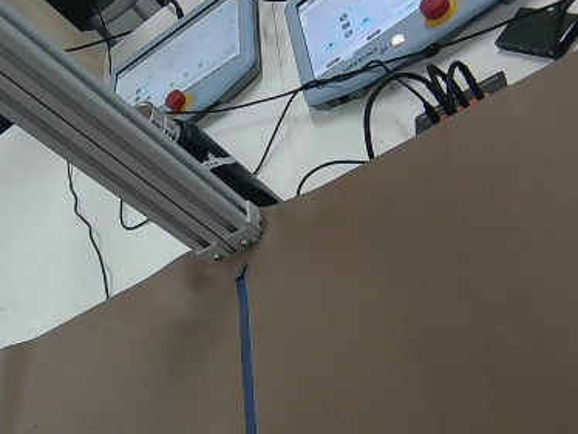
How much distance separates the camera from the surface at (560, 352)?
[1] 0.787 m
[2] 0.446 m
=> 2
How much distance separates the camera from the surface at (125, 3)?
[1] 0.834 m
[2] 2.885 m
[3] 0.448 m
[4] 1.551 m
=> 4
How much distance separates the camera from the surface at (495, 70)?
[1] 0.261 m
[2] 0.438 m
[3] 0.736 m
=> 3
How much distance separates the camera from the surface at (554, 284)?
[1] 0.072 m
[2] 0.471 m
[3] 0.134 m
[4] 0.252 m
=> 2
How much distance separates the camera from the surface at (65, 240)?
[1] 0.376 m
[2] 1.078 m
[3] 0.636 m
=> 2
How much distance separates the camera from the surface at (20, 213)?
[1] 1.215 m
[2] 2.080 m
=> 1
